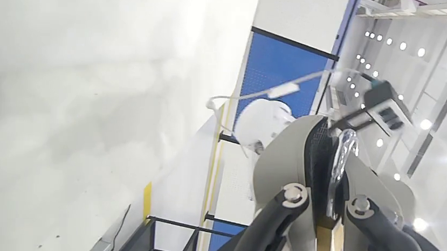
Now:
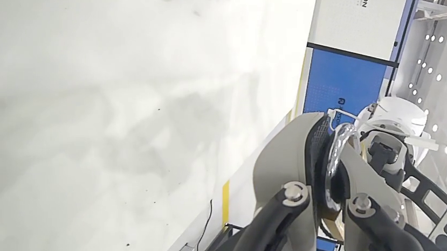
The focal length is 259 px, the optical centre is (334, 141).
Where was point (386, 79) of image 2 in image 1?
[326, 71]
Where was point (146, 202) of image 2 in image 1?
[77, 192]
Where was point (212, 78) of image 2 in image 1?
[153, 63]
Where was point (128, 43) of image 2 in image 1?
[72, 24]
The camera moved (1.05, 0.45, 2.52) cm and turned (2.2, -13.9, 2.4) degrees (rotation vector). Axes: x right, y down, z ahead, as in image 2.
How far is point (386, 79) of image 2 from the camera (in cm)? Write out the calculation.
In image 1: (326, 71)
Lens distortion: small
Corrected for the turn = (326, 71) rotated by (-2.2, 13.9, -2.4) degrees = (387, 79)
Parallax in x = 387 - 386 = 1 px, too small to triangulate
Depth by eye: about 311.1 cm
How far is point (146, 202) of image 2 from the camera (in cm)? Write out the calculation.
In image 1: (77, 192)
Lens distortion: too large to triangulate
Depth by eye: about 25.1 cm
